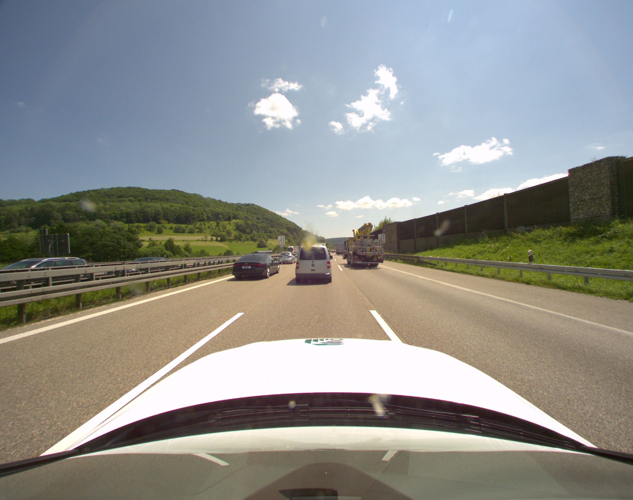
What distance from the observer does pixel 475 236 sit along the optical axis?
74.7 feet

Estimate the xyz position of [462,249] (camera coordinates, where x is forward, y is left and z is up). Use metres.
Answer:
(22.07, -13.15, -0.07)

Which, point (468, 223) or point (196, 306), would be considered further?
point (468, 223)

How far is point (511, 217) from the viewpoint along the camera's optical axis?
19.1 metres

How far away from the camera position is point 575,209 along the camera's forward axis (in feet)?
46.4

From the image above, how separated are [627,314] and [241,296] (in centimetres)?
992

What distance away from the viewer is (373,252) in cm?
1981

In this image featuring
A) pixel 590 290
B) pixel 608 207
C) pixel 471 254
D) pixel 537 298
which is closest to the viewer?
pixel 537 298

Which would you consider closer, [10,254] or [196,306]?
[196,306]

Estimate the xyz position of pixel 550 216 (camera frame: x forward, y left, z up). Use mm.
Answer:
(15978, -15470, 2155)

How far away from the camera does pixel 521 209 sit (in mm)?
18150

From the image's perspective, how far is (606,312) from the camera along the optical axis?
5.39 m

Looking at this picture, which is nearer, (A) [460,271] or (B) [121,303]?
(B) [121,303]

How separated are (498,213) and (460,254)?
4536mm

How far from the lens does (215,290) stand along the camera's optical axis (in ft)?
31.4

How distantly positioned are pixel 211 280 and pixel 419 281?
10773 mm

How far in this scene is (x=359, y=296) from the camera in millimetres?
7693

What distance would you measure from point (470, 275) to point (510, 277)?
102 inches

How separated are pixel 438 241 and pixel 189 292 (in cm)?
2862

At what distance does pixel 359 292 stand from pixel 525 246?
13.8m

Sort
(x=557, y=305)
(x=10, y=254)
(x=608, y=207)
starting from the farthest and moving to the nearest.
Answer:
(x=10, y=254), (x=608, y=207), (x=557, y=305)

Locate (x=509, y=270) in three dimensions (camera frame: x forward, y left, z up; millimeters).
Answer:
(11757, -9380, -1074)

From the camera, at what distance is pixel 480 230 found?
894 inches
